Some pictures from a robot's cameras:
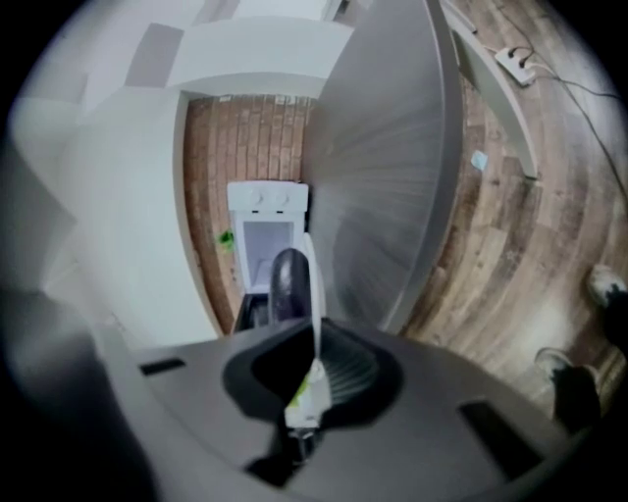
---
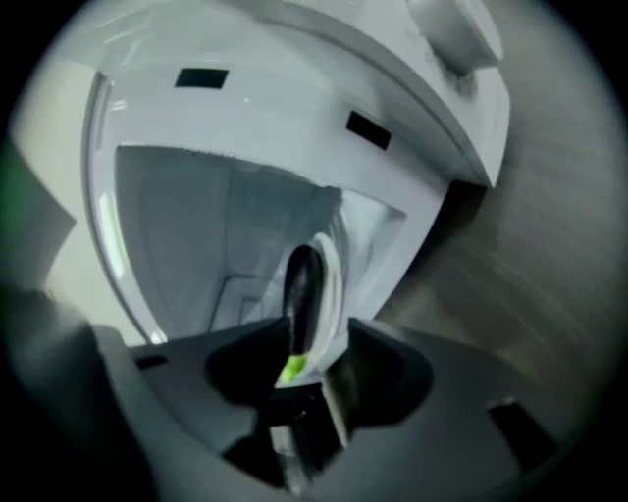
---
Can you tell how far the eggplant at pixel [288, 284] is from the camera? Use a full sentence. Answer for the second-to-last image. The eggplant at pixel [288, 284] appears at a camera distance of 12.2 cm.
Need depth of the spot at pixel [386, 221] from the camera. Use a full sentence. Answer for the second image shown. The depth of the spot at pixel [386, 221] is 10.5 cm.
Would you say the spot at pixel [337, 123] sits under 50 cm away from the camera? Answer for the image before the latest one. Yep.
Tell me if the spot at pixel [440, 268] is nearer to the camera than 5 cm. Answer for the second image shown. Nope.
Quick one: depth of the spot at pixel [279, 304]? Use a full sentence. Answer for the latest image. From where the picture was taken, the spot at pixel [279, 304] is about 34.7 cm away.
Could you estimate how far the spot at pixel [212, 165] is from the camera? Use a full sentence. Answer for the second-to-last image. The camera sees the spot at pixel [212, 165] at a depth of 65.6 cm.
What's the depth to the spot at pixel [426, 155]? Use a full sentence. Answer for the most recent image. From where the picture was taken, the spot at pixel [426, 155] is about 6.3 cm away.
